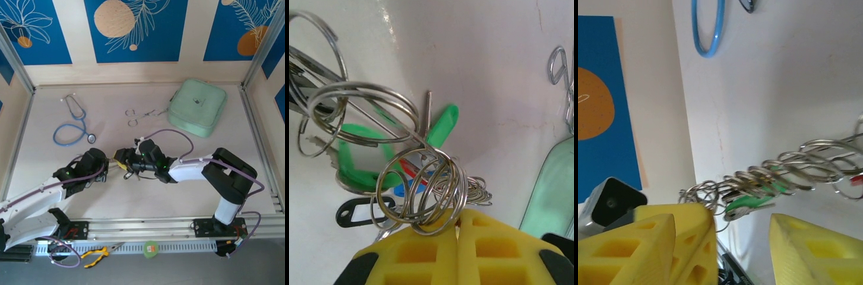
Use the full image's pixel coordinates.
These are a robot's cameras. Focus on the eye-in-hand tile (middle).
<question>Guess how far the black tag at (x=355, y=214) is from the lens.</question>
<answer>The black tag at (x=355, y=214) sits about 18.6 centimeters away.</answer>
<question>Guess how far the green-headed key at (x=440, y=125) is from the lens.</question>
<answer>The green-headed key at (x=440, y=125) sits about 20.7 centimeters away.</answer>
<question>To get my fingers lined up with the black tag at (x=355, y=214), which way and how far do I move sideways?</question>
<answer>I'd say 7.4 centimeters to the left.</answer>
<question>The green-headed key at (x=440, y=125) sideways from the fingers: how far?</question>
<answer>Best guess: 1.3 centimeters to the left.</answer>
